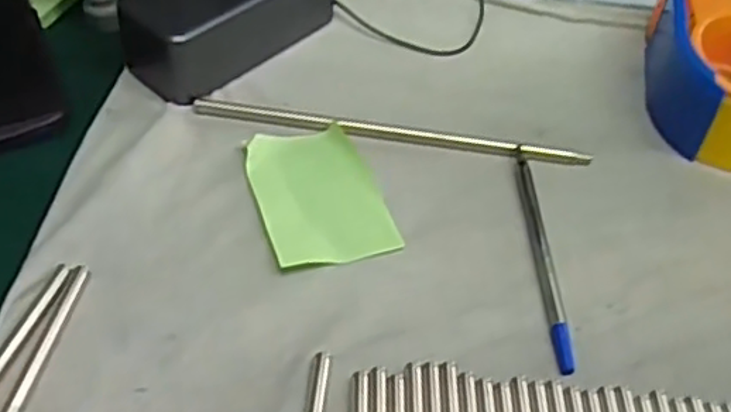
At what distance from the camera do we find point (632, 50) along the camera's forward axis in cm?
54.9

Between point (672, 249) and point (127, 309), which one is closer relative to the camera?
point (127, 309)

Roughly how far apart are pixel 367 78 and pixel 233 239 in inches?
6.31

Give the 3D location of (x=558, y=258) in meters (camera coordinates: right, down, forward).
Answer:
(0.099, 0.027, 0.416)

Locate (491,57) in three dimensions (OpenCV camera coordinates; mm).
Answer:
(83, -98, 535)

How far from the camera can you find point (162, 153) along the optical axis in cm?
45.2

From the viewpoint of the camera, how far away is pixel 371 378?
1.188 ft

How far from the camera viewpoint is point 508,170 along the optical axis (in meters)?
0.457

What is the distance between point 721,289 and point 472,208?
137 millimetres

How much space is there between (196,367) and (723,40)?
369mm

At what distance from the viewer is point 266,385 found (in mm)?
360

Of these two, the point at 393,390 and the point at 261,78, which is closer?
the point at 393,390

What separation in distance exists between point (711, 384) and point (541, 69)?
235 mm

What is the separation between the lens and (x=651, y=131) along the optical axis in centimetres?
49.3

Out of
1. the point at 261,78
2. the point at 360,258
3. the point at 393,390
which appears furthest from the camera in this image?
the point at 261,78

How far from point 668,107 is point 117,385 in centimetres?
34.4

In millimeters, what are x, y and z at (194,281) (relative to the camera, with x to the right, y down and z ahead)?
(-82, 36, 395)

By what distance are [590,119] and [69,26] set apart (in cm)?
33.0

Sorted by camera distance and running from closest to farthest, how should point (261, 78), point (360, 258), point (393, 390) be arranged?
point (393, 390) < point (360, 258) < point (261, 78)

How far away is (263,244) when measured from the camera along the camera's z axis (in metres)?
0.410

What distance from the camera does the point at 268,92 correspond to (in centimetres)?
49.9

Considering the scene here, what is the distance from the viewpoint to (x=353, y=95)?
509 millimetres

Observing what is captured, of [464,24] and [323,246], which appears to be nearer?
[323,246]
